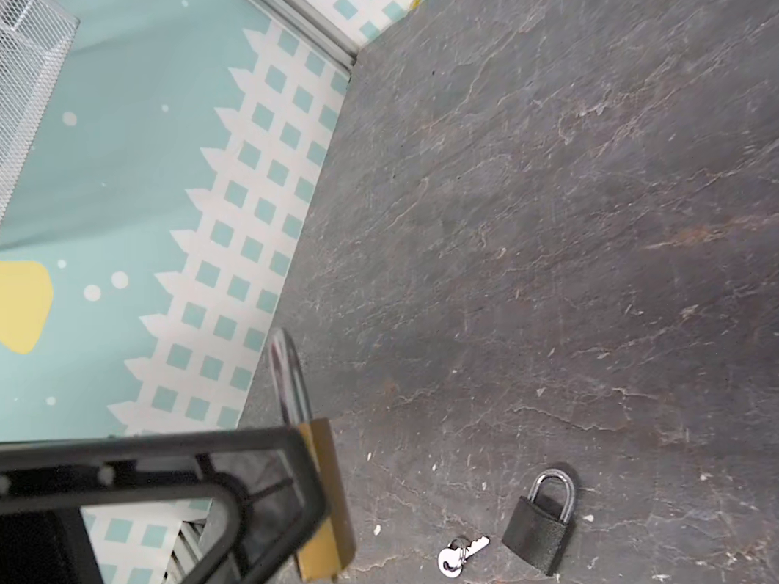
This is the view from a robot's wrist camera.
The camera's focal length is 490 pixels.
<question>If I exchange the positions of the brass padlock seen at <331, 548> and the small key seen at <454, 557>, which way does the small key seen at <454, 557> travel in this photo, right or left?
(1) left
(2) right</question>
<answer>1</answer>
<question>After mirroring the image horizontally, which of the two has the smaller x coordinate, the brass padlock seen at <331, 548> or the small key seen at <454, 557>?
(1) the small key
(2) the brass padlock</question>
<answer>1</answer>
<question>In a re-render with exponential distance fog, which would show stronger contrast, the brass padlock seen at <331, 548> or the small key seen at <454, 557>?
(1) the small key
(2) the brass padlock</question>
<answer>2</answer>
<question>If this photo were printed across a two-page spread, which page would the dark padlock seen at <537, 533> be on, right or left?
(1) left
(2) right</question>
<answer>2</answer>
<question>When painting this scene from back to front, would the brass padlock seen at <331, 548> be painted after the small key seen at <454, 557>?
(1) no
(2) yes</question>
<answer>2</answer>
